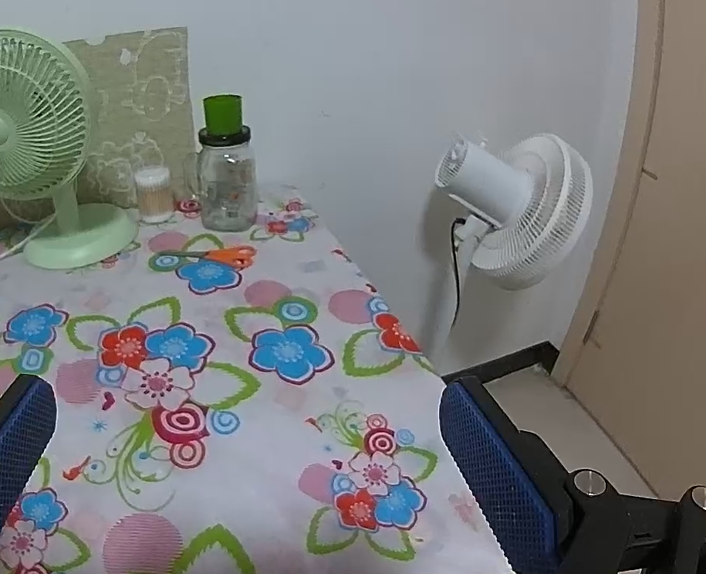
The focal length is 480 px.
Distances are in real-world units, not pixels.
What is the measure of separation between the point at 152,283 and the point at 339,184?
16.64 inches

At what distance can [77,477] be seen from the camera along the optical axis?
0.304 m

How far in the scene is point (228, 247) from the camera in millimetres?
615

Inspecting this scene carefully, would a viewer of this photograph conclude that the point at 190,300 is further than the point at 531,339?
No

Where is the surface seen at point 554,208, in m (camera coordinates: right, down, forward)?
(0.327, -0.115, 0.707)

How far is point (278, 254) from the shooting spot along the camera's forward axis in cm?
60.7

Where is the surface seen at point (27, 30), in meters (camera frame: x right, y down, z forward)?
(-0.324, -0.265, 0.350)

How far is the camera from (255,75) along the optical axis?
68.0cm

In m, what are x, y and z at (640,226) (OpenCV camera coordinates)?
(0.764, -0.132, 1.071)

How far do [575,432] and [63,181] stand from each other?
1.437 m

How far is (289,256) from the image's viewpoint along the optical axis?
23.80 inches

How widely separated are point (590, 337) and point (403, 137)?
0.890 metres

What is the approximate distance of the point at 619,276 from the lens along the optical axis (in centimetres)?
117.1

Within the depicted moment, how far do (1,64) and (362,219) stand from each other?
675mm

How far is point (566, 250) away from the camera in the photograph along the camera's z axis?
2.346ft

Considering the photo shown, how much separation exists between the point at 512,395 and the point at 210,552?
1296 mm

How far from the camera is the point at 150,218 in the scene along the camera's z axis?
25.88 inches

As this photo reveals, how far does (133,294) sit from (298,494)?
1.044 ft

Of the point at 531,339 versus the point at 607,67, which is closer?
the point at 607,67

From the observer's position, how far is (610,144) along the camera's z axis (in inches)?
43.07

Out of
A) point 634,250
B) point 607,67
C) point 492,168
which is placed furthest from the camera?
point 634,250

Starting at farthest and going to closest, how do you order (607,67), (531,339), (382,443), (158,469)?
(531,339) > (607,67) > (382,443) > (158,469)

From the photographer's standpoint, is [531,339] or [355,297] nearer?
[355,297]
